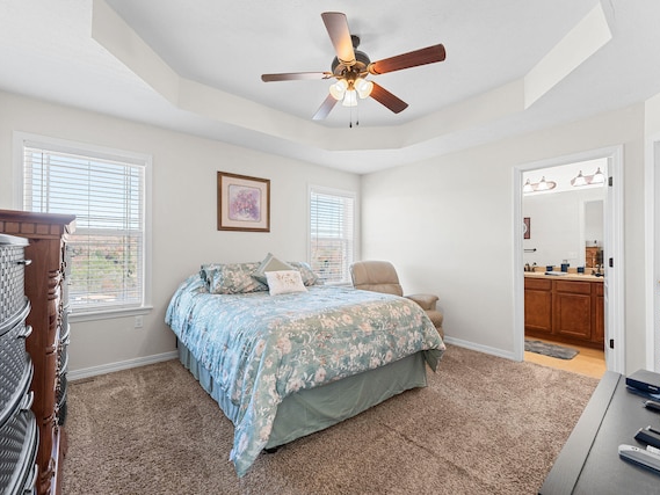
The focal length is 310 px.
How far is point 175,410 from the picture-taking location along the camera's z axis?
2316 mm

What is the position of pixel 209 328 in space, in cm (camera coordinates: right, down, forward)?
(-92, 62, 234)

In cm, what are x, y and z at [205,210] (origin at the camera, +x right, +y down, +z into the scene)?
(-145, -43, 360)

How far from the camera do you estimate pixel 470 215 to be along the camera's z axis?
155 inches

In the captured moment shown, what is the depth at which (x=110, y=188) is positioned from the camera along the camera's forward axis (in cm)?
303

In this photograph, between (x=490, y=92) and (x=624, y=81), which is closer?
(x=624, y=81)

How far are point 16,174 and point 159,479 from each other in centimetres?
268

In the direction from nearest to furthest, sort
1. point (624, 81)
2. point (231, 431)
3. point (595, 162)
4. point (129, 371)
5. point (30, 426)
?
point (30, 426)
point (231, 431)
point (624, 81)
point (129, 371)
point (595, 162)

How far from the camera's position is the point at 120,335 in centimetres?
304

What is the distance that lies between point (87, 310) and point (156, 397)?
1.13 metres

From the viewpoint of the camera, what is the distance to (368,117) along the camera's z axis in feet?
12.1

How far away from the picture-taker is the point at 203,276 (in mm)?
3196

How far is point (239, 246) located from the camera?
387 centimetres

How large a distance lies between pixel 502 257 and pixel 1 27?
15.0 ft

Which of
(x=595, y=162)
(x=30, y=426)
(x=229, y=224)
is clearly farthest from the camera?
(x=595, y=162)

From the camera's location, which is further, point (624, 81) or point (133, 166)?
point (133, 166)

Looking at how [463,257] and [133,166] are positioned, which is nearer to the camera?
[133,166]

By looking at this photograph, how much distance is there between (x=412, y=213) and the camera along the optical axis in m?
4.57

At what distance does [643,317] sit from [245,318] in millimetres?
3358

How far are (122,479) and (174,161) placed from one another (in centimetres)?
286

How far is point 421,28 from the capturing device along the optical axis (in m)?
2.23

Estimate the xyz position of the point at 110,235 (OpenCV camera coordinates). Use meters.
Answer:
(-2.18, -0.12, 3.03)

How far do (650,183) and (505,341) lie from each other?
196cm
